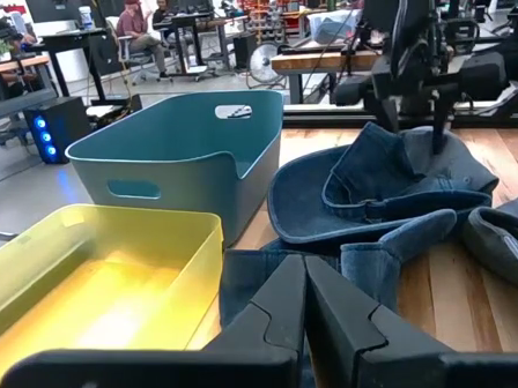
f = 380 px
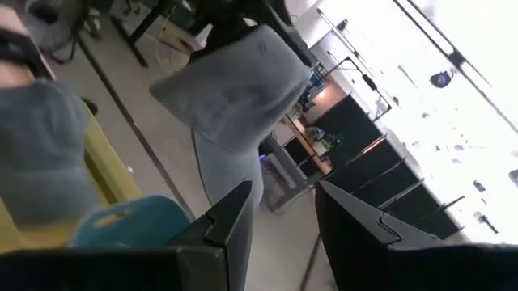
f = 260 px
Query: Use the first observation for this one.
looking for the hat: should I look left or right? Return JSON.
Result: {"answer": "right"}
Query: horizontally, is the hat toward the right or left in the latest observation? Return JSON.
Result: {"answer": "left"}
